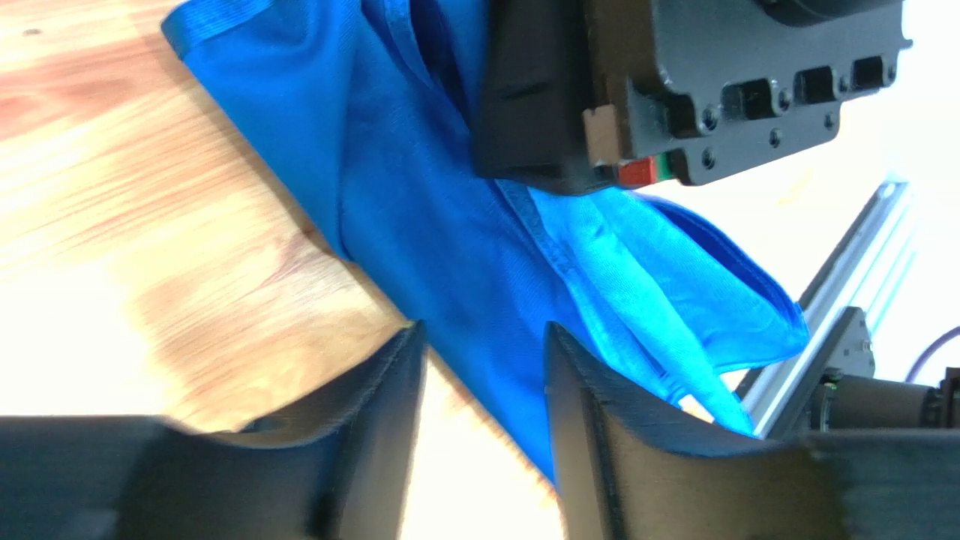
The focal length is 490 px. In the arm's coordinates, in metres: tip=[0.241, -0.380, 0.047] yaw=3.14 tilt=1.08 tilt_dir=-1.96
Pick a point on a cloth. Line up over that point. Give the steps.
Cloth: at (341, 79)
Where the gripper would land: (438, 333)
Error right in the picture ~ -0.043 m
Error up in the picture ~ 0.072 m
Picture right, in the arm's axes = (cos(yaw), sin(yaw)) = (cos(3.14), sin(3.14)) = (-1.000, 0.002)
Picture up, in the arm's axes = (-sin(yaw), cos(yaw)) = (-0.002, -1.000)
Move = error right * picture right + error up * picture up = -0.043 * (-1.000, 0.002) + 0.072 * (-0.002, -1.000) = (0.043, -0.072) m
Goal = tip + move = (0.241, -0.380) + (0.043, -0.072) = (0.284, -0.452) m
Length of the move = sqrt(0.043**2 + (-0.072)**2) = 0.084 m
Lined up before moving (within 0.02 m)? 0.084 >= 0.02, so no
